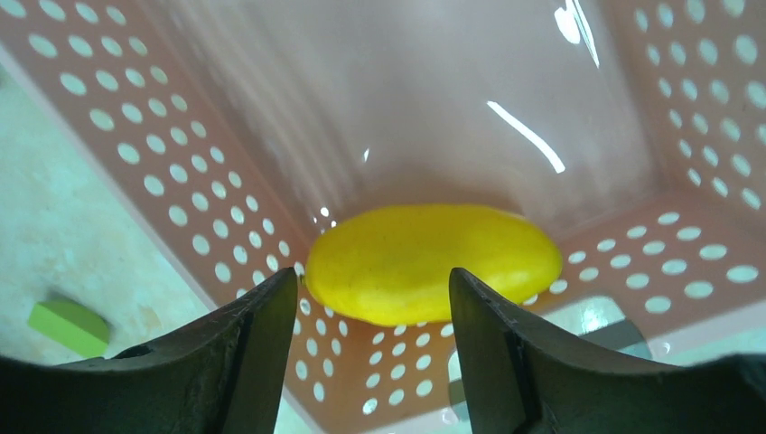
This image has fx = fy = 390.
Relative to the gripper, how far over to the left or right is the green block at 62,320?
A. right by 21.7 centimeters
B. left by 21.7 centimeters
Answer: B
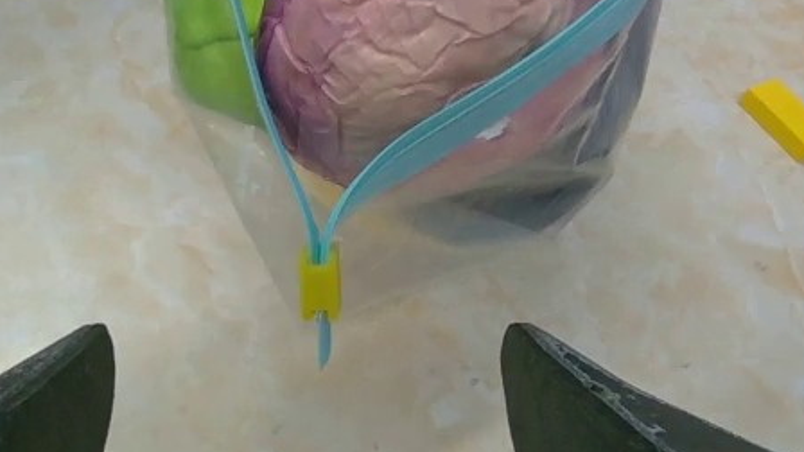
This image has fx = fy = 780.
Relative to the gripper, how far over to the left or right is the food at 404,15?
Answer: Right by 1.8 centimeters.
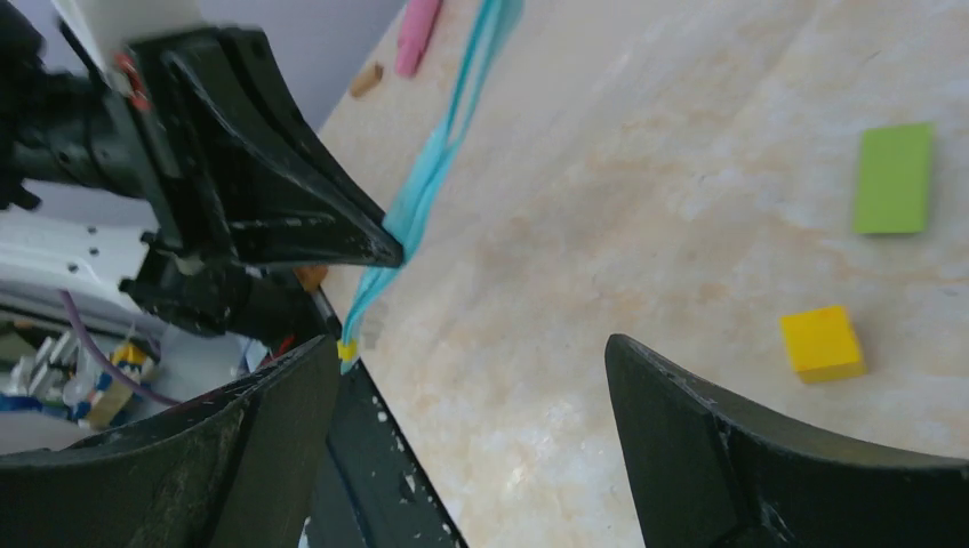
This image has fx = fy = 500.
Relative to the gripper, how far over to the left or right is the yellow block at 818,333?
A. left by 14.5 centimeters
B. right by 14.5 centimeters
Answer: B
